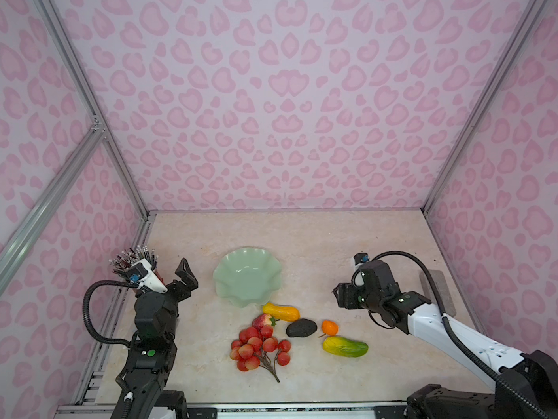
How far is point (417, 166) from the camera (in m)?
1.113
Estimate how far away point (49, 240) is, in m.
0.759
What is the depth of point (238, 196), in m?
1.212
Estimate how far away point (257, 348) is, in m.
0.810
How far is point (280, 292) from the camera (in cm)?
99.0
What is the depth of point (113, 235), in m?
1.063
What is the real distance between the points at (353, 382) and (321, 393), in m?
0.094
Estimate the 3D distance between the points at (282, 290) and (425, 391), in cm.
48.2
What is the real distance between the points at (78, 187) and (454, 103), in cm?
118.0
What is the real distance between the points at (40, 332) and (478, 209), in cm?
132.3
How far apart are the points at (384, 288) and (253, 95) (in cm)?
68.5
